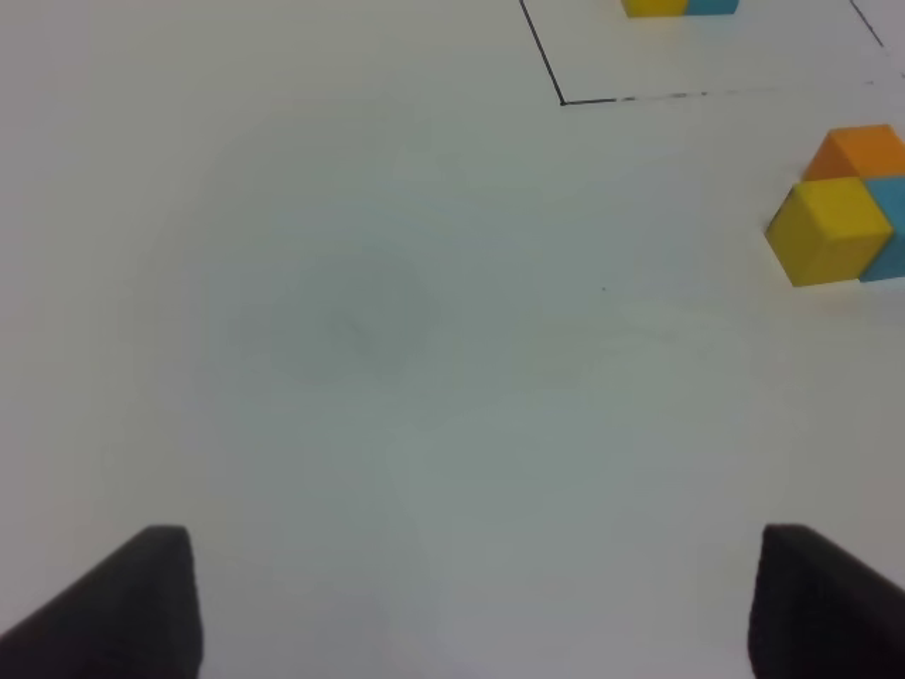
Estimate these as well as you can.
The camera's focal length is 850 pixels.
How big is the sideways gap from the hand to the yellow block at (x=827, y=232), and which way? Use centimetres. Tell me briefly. Looks like 18.3 centimeters right.
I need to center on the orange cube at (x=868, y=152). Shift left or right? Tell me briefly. Right, judging by the image.
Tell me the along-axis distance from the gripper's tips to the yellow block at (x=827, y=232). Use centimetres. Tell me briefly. Approximately 31.9 centimeters.
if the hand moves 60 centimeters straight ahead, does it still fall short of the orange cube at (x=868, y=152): no
